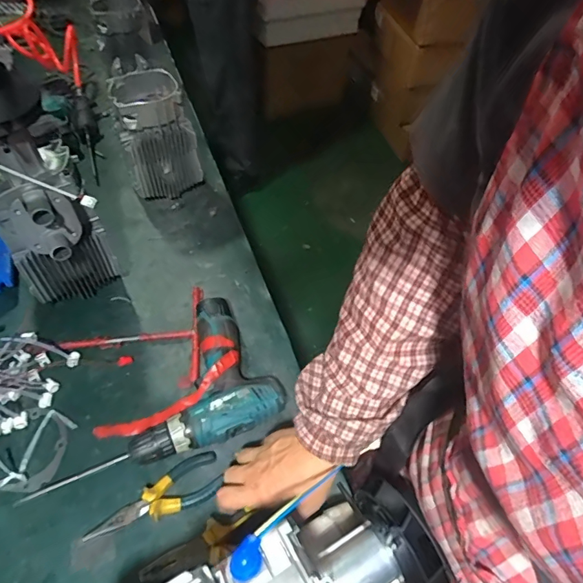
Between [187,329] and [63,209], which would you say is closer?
[63,209]

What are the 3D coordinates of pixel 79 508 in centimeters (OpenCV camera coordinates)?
(-24.0, 24.6, 51.0)

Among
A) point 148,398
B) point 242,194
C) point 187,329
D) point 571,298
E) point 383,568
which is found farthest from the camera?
point 242,194

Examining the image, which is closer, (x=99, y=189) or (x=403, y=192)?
(x=403, y=192)

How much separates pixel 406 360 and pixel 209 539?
297 millimetres

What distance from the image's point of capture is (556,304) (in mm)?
163

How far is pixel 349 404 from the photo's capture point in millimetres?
397

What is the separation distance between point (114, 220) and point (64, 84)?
0.65 m

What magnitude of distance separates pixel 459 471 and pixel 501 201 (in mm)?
192

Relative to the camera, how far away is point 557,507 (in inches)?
6.93

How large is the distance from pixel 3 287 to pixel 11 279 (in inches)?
0.89

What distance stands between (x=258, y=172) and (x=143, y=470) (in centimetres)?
170.8

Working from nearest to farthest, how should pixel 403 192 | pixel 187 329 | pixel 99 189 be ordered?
pixel 403 192 < pixel 187 329 < pixel 99 189

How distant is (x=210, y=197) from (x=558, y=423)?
0.80 metres

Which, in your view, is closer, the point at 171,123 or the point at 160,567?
the point at 160,567

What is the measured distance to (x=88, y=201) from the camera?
0.53m

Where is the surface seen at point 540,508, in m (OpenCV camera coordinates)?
(0.103, 0.090, 0.183)

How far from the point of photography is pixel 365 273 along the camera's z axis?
0.37 metres

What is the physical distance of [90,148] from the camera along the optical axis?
37.45 inches

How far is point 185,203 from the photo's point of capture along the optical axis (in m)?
0.87

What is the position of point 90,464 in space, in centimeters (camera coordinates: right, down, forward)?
(-24.5, 21.0, 54.6)

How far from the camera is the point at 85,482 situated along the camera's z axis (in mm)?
522

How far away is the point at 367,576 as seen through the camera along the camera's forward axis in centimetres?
36.0
